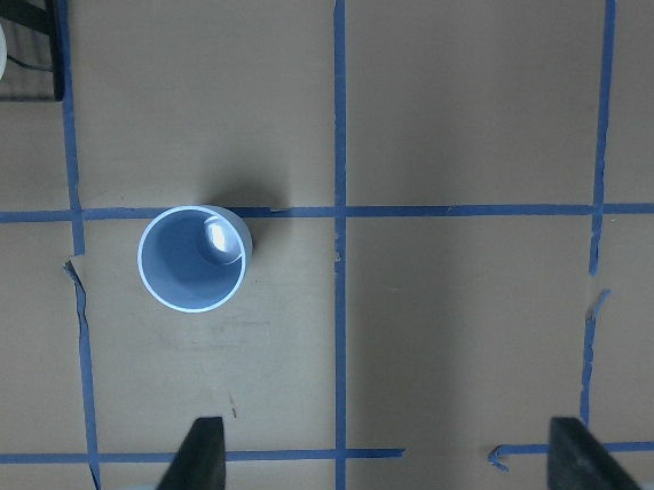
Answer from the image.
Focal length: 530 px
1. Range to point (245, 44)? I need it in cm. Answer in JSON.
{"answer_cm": 46.7}
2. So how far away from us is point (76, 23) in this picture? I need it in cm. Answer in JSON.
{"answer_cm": 46.4}
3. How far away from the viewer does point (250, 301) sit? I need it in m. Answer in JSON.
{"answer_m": 0.502}
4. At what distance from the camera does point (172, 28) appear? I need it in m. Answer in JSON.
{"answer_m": 0.465}
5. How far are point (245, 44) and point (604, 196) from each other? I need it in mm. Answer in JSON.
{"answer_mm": 356}
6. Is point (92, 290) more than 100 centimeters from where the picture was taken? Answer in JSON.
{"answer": false}
